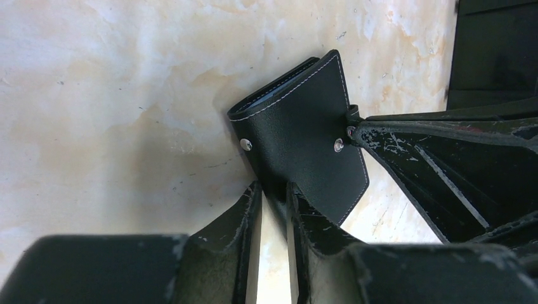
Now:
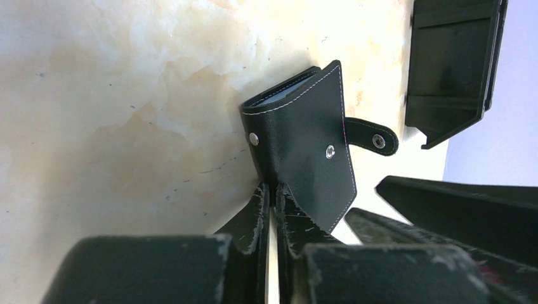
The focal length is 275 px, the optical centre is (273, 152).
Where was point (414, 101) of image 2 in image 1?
[457, 96]
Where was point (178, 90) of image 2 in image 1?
[183, 91]
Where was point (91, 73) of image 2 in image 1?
[103, 79]
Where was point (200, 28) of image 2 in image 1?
[205, 33]
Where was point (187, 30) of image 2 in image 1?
[192, 36]
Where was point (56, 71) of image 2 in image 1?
[74, 79]
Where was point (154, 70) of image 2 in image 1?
[160, 74]
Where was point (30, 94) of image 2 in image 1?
[53, 99]
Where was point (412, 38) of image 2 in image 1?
[457, 26]
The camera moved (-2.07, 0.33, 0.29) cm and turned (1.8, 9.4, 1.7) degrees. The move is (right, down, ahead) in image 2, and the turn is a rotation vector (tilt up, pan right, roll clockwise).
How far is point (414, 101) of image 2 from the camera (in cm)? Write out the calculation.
Match in image 1: (457, 96)
Lens distortion: small
With the camera's turn undone = (457, 96) rotated by (-1.8, -9.4, -1.7) degrees = (395, 105)
Shift in x = 395 - 414 = -19 px
Pixels from centre = 395 - 273 = 122 px
Depth = (focal length * move right - pixels from centre * move ahead) / shift = (275 * (-2.07) - 122 * 0.29) / (-19) = (-569.25 - 35.38) / (-19) = -604.63 / (-19) = 31.8 cm
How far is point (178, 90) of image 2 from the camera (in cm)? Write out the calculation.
Match in image 1: (183, 91)
Lens distortion: small
With the camera's turn undone = (183, 91) rotated by (-1.8, -9.4, -1.7) degrees = (129, 100)
Shift in x = 129 - 178 = -49 px
Pixels from centre = 129 - 273 = -144 px
Depth = (focal length * move right - pixels from centre * move ahead) / shift = (275 * (-2.07) - (-144) * 0.29) / (-49) = (-569.25 - (-41.76)) / (-49) = -527.49 / (-49) = 10.8 cm
